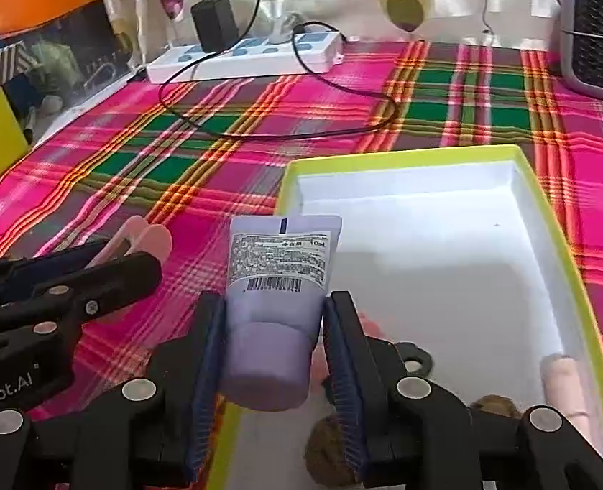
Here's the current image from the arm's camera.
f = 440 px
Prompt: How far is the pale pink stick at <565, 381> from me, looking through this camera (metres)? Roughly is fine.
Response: 0.16 m

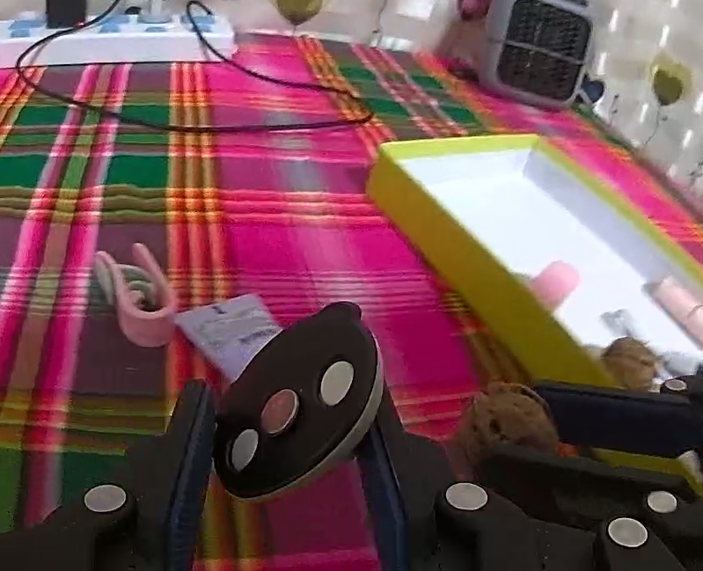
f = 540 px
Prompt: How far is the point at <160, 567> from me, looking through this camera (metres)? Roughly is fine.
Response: 0.07 m

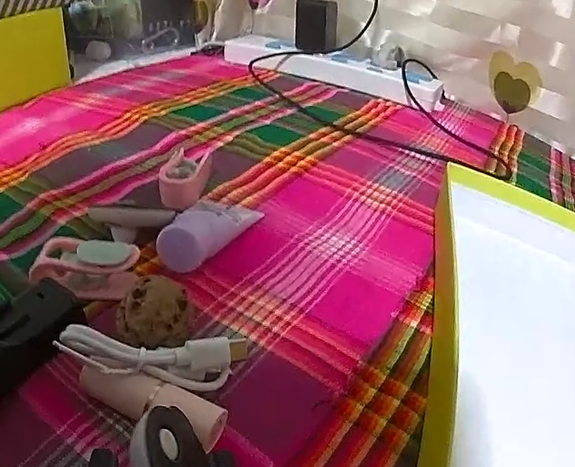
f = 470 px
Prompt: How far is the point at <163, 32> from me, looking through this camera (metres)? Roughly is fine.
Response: 0.59 m

